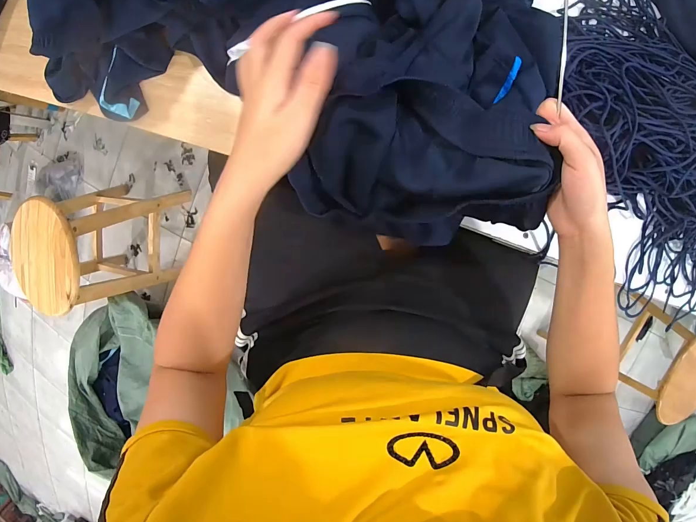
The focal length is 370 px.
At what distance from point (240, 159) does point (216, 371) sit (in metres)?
0.200

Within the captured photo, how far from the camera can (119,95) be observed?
40.1 centimetres

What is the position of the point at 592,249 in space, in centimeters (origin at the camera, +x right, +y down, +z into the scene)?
(21.3, -0.5, 26.6)

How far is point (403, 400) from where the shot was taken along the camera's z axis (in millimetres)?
243

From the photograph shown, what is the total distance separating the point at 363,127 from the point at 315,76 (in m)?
0.108

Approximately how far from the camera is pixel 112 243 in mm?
1209

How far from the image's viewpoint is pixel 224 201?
0.257 meters

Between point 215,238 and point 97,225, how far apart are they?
0.700m

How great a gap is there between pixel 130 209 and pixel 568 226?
3.193 feet

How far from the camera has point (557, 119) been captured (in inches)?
9.78

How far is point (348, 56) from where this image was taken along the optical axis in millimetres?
322

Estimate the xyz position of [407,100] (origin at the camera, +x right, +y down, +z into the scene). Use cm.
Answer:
(5.9, -16.0, 33.7)

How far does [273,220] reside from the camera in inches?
21.21

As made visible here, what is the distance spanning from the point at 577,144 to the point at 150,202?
108.3 centimetres

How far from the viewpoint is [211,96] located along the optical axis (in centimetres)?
42.6

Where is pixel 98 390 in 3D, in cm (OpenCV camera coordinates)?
(-91.0, 49.3, 104.2)

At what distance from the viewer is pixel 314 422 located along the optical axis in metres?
0.225
